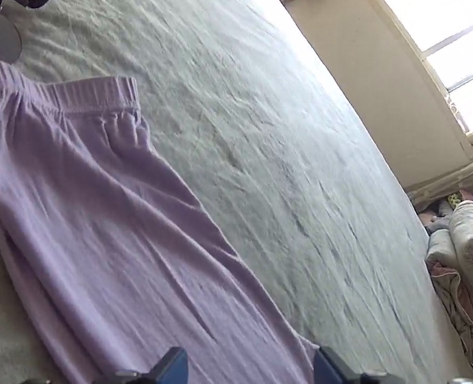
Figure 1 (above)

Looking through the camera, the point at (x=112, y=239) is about 0.202 m away.
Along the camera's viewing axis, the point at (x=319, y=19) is 2.514 m out.
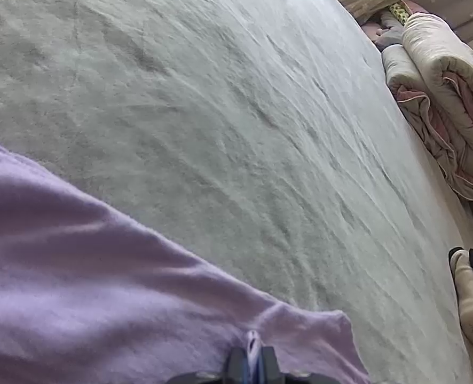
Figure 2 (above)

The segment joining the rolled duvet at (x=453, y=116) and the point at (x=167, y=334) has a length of 1.110 m.
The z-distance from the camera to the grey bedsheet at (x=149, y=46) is 0.233 m.
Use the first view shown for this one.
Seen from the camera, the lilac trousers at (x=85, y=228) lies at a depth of 0.191 m.
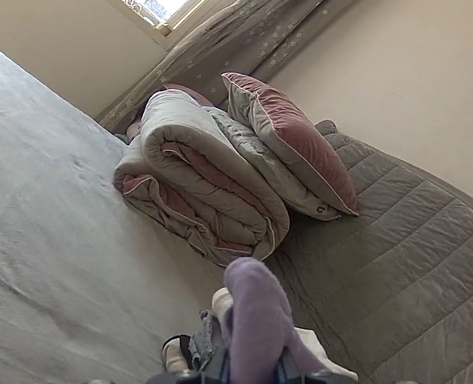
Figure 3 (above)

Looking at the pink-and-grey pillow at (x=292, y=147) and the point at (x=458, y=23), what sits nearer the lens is the pink-and-grey pillow at (x=292, y=147).
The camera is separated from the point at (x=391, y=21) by 2.090 m.
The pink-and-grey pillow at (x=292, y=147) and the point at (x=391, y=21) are 1.557 m apart.
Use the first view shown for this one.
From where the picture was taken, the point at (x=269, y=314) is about 0.284 m away.
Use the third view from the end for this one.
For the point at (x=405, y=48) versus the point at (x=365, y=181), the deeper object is the point at (x=405, y=48).
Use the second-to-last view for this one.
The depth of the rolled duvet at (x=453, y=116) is 1.000 m.
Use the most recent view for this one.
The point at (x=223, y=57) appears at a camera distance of 2.433 m.
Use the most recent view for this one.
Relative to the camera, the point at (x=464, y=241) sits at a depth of 0.942 m.
